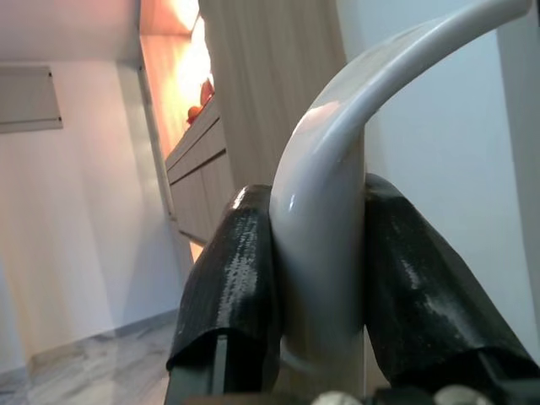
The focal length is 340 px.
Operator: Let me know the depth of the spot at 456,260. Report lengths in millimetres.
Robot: 61 millimetres
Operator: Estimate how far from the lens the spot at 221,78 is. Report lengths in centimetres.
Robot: 90.7 centimetres
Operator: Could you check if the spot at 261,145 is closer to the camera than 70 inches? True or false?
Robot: true
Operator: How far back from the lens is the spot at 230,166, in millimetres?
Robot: 899 millimetres
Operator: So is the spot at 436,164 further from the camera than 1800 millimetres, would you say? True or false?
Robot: false
